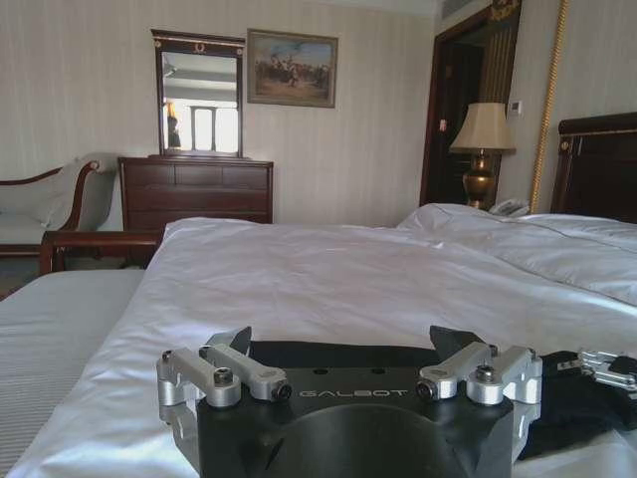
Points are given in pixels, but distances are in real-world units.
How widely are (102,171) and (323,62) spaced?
207.6cm

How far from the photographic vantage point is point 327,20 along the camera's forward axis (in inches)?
135.93

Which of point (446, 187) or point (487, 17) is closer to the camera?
point (487, 17)

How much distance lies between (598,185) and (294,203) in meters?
2.391

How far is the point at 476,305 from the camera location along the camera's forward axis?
0.864m

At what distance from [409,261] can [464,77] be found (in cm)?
314.4

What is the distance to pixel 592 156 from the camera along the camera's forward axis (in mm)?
2063

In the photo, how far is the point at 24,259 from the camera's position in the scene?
2763mm

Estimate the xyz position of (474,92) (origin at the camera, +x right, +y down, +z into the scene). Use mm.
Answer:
(1437, -1426, 3662)

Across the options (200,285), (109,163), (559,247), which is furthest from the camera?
(109,163)

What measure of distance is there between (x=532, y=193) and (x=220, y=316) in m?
2.415

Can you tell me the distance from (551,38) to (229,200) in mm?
2433

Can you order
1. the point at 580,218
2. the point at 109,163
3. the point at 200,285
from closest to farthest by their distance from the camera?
1. the point at 200,285
2. the point at 580,218
3. the point at 109,163

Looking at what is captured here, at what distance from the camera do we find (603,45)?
2.053 metres

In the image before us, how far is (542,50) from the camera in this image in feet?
8.019

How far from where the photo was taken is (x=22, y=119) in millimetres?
3060

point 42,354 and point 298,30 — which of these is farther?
point 298,30

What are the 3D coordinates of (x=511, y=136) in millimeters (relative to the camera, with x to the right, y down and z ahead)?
(1321, -746, 2715)

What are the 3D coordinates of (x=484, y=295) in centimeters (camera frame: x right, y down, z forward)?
(38.5, 11.9, 92.5)

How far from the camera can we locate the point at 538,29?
2.470m

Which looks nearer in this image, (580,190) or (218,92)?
(580,190)

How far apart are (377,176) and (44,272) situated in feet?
9.725

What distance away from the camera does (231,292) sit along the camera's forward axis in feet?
2.791
